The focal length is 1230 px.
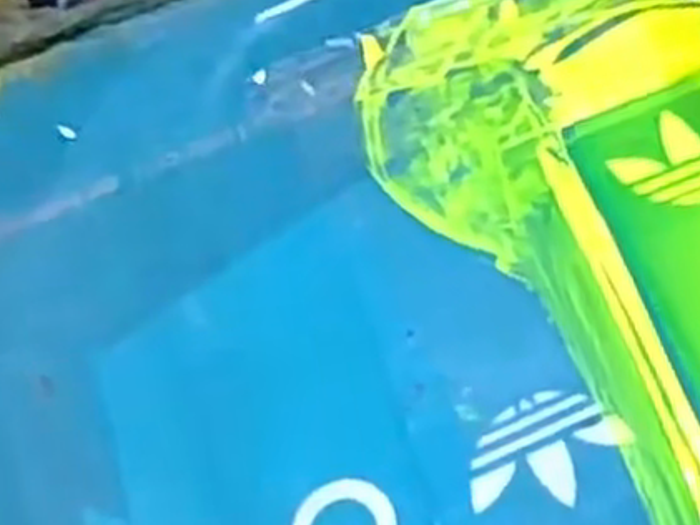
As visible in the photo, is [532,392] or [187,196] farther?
[187,196]

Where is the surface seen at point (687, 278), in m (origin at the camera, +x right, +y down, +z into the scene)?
(0.122, 0.006, 0.433)

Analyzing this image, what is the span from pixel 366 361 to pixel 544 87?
5.11 inches

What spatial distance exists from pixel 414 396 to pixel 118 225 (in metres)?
0.14

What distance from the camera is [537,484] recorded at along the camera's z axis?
413 mm

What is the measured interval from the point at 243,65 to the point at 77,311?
117mm

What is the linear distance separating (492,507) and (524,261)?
9.1 centimetres

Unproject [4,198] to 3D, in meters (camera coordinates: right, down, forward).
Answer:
(-0.131, -0.026, 0.508)

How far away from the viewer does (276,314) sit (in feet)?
1.52

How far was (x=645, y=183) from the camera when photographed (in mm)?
454

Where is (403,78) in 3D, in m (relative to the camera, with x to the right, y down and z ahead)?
(0.022, -0.073, 0.491)

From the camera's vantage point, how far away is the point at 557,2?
49.0 cm

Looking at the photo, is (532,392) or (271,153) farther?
(271,153)

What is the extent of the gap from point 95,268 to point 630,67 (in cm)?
21.9

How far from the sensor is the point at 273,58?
50.6 cm

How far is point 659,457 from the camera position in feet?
1.33

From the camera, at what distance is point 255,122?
0.50 m

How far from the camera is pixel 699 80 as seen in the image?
1.526ft

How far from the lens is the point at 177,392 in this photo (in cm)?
45.9

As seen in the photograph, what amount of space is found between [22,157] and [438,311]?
0.18 metres
